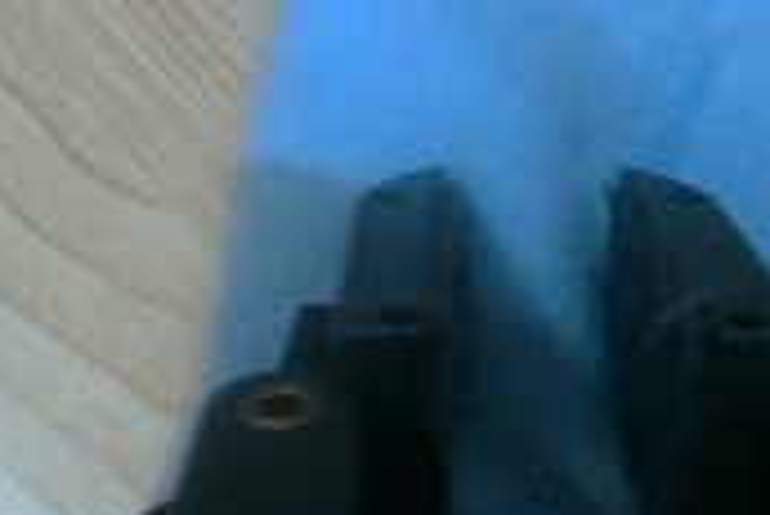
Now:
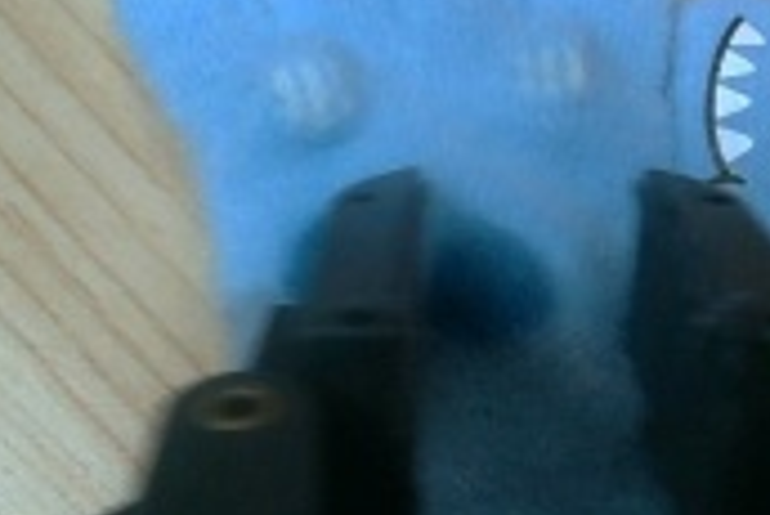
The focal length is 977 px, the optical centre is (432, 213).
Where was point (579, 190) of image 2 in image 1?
moved
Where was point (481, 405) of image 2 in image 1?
moved
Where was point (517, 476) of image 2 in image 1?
moved
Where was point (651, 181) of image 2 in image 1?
on the gripper
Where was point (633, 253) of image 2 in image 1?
on the gripper
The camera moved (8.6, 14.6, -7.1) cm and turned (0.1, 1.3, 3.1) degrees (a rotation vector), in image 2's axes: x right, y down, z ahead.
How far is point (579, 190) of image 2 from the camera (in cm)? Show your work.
Match in image 1: it moved, so can't triangulate
Estimated depth ~ 9.4 cm
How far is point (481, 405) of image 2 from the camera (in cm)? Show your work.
Match in image 1: it moved, so can't triangulate
Estimated depth ~ 8.5 cm
